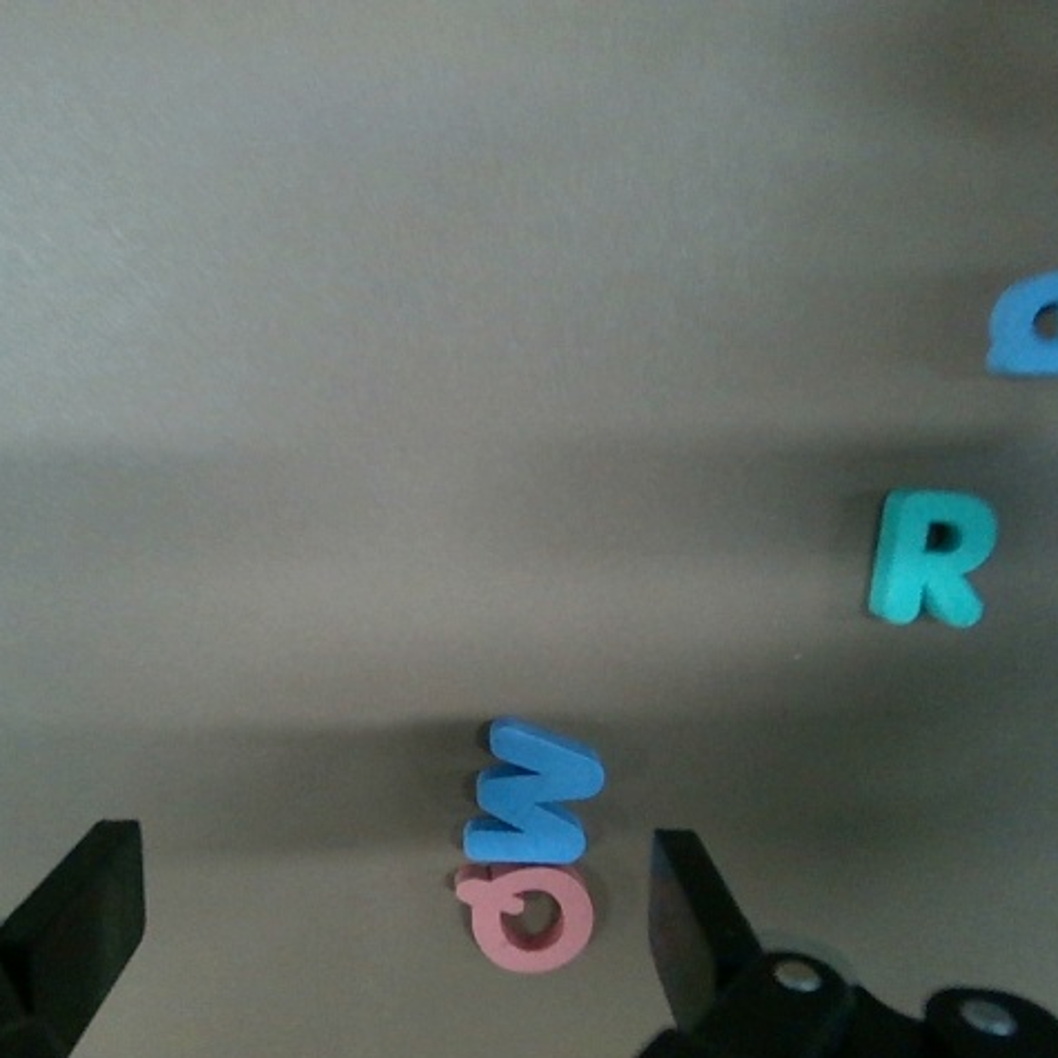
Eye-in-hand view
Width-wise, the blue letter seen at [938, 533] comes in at 25 mm.
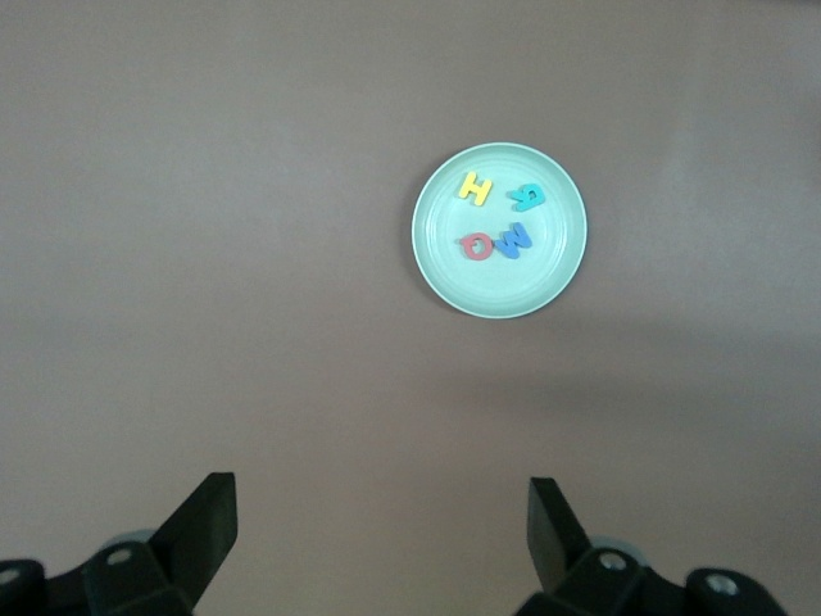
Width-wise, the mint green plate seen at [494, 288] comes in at 198 mm.
